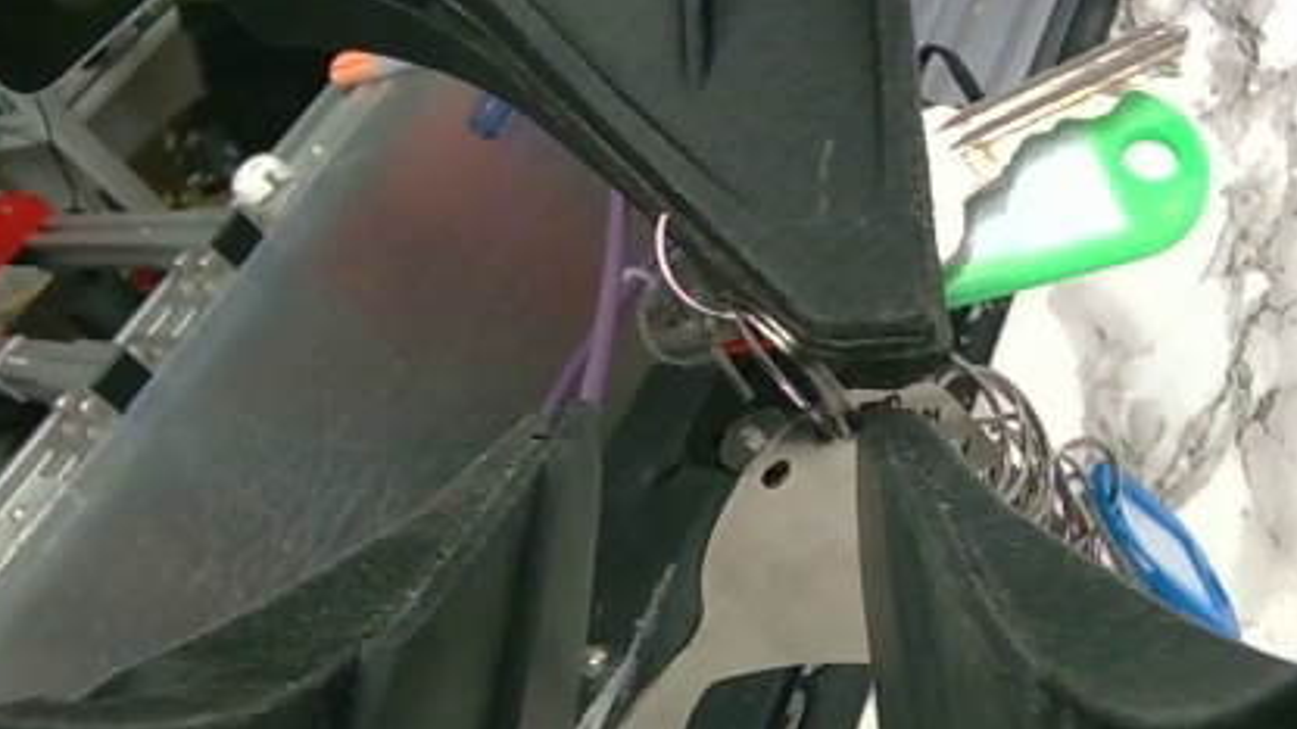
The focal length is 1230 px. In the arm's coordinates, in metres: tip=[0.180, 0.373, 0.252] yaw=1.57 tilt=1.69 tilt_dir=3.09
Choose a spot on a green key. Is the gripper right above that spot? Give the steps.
Green key: at (1089, 204)
Where the gripper would land: (756, 480)
Error right in the image ≈ 0.049 m
Error up in the image ≈ 0.005 m
Image right, in the arm's axes = (cos(yaw), sin(yaw)) = (cos(1.57), sin(1.57)) = (0.001, 1.000)
Image up, in the arm's axes = (-sin(yaw), cos(yaw)) = (-1.000, 0.001)
Move = error right × image right + error up × image up = 0.049 × (0.001, 1.000) + 0.005 × (-1.000, 0.001) = (-0.005, 0.049) m
Goal = tip + move = (0.180, 0.373) + (-0.005, 0.049) = (0.175, 0.422) m
Length of the move = √((-0.005)² + 0.049²) = 0.049 m
Lined up (within 0.02 m)? 0.049 ≥ 0.02, so no
